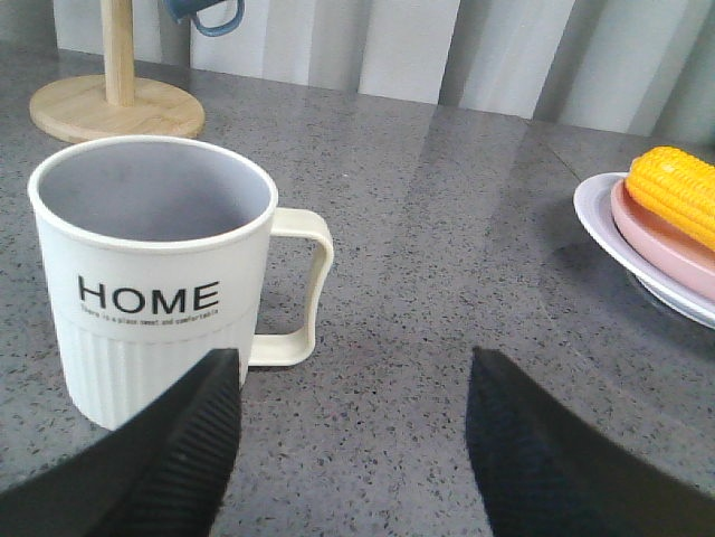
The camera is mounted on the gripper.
Less than 4 inches from the camera: is that where point (x=219, y=308) is?
Answer:
no
Find the real distance, not the image one, between point (x=28, y=332) and point (x=581, y=212). (Unit: inches) Leave out the unit.
Answer:
13.4
Tell me the distance from the viewpoint to point (x=221, y=397). (Unit: inches) Leave out the unit.
Answer:
4.0
Would you say point (x=28, y=332) is behind point (x=474, y=410), depth-wise, from the camera's view?
Answer:
yes
What distance is point (x=341, y=257) from the camera at, in inches? Leave out the unit.
Answer:
13.9
Is point (x=513, y=439) less than 1.6 inches away from where the picture was taken?
Answer:
no
If I drew a straight line from point (x=219, y=308) to point (x=221, y=397), how long would it be, in inches? Leave out the unit.
Answer:
3.9
What's the range from the camera to point (x=581, y=212), in inches? Leave out the unit.
Answer:
15.1
